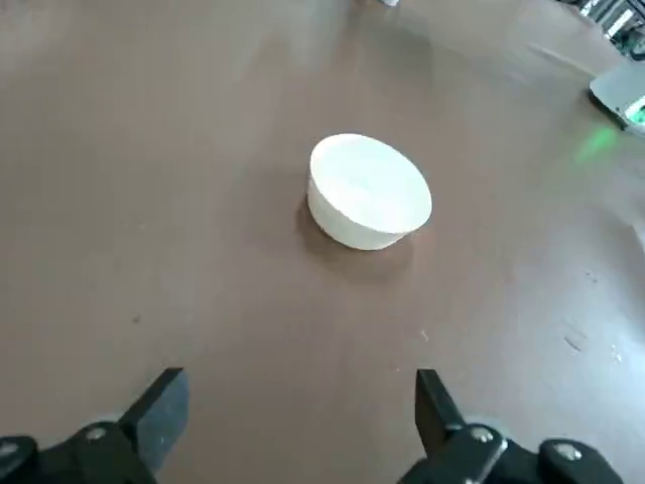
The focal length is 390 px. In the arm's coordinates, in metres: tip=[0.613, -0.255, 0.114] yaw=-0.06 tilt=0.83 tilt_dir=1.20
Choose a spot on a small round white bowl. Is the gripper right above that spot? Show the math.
Small round white bowl: at (368, 193)
Where the gripper would land: (254, 433)
Error right in the image ≈ 0.087 m
Error up in the image ≈ 0.232 m
Image right, in the arm's axes = (cos(yaw), sin(yaw)) = (cos(-0.06), sin(-0.06)) = (0.998, -0.060)
Image up, in the arm's axes = (-sin(yaw), cos(yaw)) = (0.060, 0.998)
Move = error right * image right + error up * image up = 0.087 * (0.998, -0.060) + 0.232 * (0.060, 0.998) = (0.101, 0.226) m
Target = tip + move = (0.613, -0.255) + (0.101, 0.226) = (0.714, -0.029) m
Length of the move = sqrt(0.101^2 + 0.226^2) = 0.248 m
Lined up (within 0.02 m)? 0.248 >= 0.02, so no
